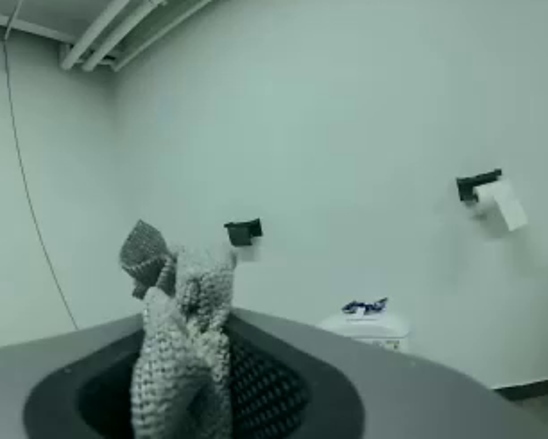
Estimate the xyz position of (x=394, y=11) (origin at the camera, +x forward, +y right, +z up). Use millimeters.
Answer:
(1015, 609, 913)

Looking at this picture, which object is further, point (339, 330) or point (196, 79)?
point (196, 79)

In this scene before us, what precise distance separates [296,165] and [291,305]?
0.742 meters

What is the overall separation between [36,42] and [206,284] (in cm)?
249.9

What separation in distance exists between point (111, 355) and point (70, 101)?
2.286 meters

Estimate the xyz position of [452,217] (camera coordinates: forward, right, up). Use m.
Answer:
(1.100, 0.756, -0.012)

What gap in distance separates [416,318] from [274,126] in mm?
1150

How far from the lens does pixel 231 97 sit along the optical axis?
4.722 ft

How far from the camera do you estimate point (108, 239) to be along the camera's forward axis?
69.56 inches

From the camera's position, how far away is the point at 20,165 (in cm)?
122.2

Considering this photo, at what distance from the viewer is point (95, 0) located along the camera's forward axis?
1.295m

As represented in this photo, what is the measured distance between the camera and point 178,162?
1.680 metres

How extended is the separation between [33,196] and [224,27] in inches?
65.48

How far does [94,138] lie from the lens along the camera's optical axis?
171.4cm

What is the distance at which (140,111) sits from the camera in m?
1.774

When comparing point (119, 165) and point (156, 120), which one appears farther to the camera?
point (119, 165)

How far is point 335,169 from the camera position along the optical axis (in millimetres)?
1279

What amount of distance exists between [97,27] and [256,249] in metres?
1.749

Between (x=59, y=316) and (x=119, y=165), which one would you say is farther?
(x=119, y=165)

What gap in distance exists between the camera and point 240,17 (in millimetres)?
1322

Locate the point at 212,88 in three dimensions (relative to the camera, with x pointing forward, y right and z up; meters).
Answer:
(1.485, -0.357, 0.796)
